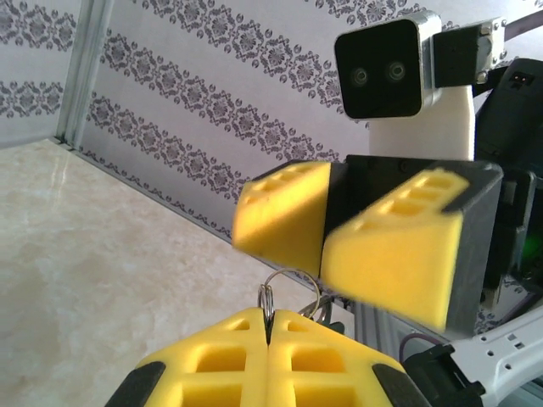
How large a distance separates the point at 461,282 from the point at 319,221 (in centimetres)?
7.2

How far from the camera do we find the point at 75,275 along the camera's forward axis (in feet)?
1.42

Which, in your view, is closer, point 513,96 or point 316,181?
point 316,181

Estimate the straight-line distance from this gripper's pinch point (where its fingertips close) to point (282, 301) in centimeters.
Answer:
50.4

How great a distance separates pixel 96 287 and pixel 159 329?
3.97 inches

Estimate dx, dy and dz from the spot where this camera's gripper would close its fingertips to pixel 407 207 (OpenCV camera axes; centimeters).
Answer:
(4.4, -3.4, 1.1)

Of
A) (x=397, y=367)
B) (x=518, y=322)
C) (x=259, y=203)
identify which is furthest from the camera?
(x=518, y=322)

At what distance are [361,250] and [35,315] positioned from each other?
407 millimetres

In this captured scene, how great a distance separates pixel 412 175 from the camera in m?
0.15

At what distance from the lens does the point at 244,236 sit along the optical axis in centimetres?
12.8

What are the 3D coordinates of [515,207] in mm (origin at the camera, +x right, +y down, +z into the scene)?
(103, 0, 136)

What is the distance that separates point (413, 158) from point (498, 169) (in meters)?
0.04

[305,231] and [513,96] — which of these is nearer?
[305,231]

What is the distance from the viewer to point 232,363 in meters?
0.07

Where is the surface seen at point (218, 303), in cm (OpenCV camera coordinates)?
(-7.2, 14.8, 50.9)

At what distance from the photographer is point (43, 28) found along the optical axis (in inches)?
22.83

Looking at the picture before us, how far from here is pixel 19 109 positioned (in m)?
0.62

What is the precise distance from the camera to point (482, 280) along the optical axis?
0.11 metres

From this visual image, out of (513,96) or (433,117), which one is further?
(513,96)

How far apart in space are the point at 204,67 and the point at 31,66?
309 mm

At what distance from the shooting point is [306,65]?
597 millimetres

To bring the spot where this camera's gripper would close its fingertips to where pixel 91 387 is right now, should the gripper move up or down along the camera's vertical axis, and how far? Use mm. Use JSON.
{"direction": "down", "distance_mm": 148}

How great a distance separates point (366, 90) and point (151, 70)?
24.36 inches

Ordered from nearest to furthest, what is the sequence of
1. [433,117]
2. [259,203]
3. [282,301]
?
[259,203] < [433,117] < [282,301]

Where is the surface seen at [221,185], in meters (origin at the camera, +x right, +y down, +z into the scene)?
(-0.096, -0.045, 0.719)

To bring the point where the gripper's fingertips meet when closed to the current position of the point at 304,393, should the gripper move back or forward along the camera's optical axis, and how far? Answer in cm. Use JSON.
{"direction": "back", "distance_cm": 3.5}

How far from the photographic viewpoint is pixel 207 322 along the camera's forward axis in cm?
46.8
